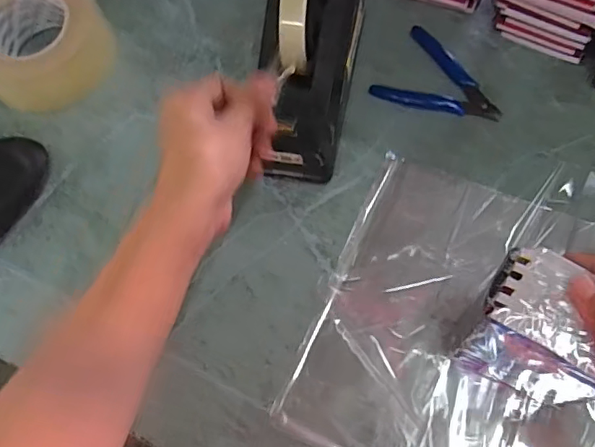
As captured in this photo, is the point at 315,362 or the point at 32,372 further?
the point at 315,362

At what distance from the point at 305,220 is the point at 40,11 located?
360mm

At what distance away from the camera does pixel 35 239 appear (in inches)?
20.37

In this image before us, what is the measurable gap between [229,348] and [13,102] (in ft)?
1.088

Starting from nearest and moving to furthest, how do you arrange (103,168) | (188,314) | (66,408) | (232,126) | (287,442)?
(66,408), (232,126), (287,442), (188,314), (103,168)

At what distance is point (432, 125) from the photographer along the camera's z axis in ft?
1.675

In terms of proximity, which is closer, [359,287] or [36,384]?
[36,384]

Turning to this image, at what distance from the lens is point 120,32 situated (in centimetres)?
60.5

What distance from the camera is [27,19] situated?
1.940 ft

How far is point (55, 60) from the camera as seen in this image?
1.812ft

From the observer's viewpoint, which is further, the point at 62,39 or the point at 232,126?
the point at 62,39

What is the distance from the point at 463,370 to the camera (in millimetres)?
425

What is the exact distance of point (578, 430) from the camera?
1.316ft

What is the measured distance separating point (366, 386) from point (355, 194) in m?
0.171

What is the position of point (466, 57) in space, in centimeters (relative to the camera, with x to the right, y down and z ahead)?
(16.9, -16.5, 53.5)

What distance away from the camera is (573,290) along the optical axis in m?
0.302

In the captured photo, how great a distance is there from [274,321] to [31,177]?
0.838 ft

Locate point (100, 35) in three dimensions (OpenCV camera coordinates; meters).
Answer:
(-0.191, -0.183, 0.557)

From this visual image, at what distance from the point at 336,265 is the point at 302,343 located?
73mm

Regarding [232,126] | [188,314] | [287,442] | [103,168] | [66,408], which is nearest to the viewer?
[66,408]

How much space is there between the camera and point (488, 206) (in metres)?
0.475

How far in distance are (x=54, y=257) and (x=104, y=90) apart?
17.3cm

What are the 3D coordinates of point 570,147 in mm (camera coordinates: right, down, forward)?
(256, -72, 491)
